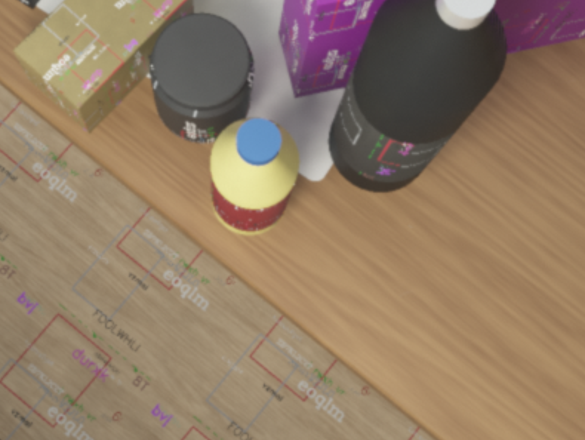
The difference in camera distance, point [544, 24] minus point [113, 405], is -23.0 in.
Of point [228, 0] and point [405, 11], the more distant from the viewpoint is point [228, 0].
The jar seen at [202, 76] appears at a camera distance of 30.1 in.
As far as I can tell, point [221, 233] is 33.2 in from the camera.
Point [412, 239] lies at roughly 33.6 in from the camera.
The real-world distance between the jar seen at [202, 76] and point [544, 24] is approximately 11.3 in.
